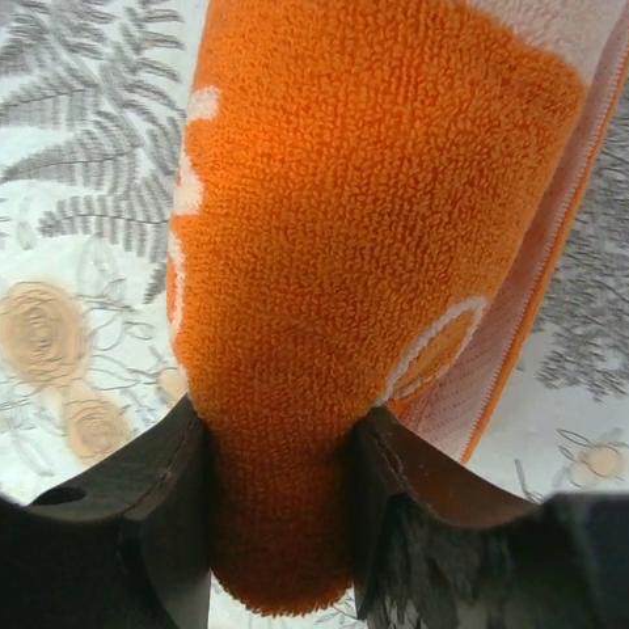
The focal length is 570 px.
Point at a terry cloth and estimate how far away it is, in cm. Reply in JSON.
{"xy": [355, 197], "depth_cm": 9.4}
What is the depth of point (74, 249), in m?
0.195
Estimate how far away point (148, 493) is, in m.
0.075
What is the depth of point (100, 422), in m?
0.208
